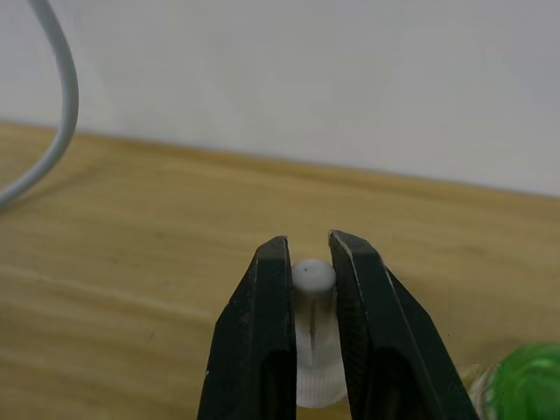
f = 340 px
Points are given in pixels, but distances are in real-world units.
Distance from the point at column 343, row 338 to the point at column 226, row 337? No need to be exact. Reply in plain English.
I'd say 3 cm.
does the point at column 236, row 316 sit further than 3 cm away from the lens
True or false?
True.
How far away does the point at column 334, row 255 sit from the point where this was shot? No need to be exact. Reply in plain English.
9 cm.
